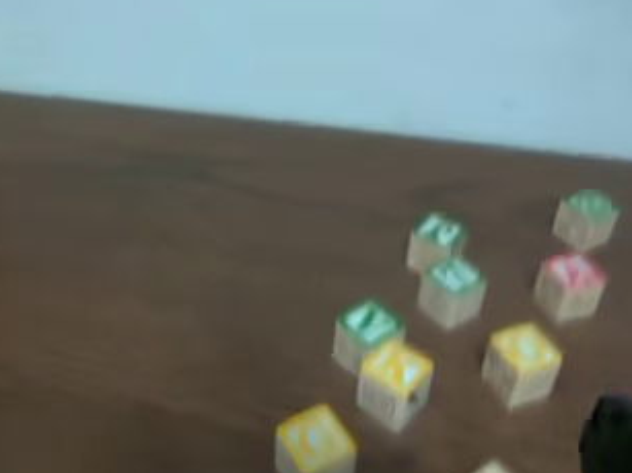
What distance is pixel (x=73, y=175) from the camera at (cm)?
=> 56.7
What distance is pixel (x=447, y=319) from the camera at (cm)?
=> 43.5
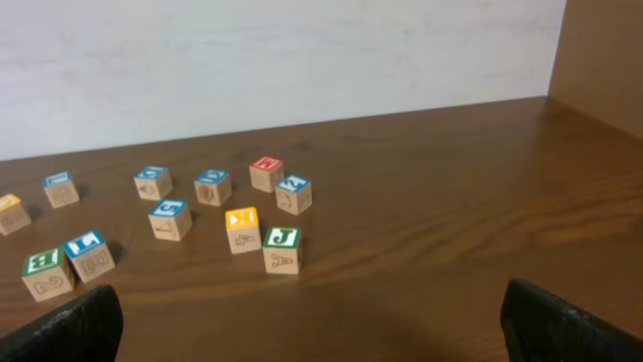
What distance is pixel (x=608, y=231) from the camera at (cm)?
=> 36.3
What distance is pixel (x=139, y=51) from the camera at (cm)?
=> 52.1
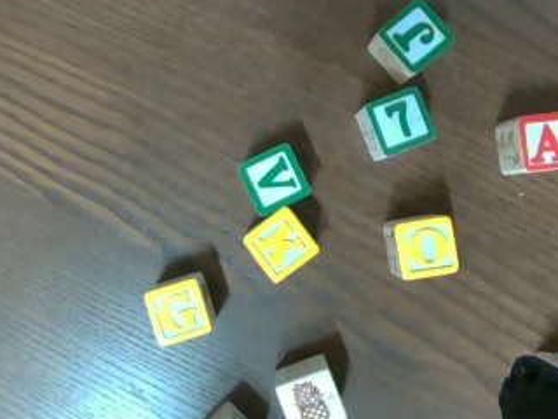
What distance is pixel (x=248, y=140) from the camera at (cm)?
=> 33.1
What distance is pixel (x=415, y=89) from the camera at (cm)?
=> 30.3
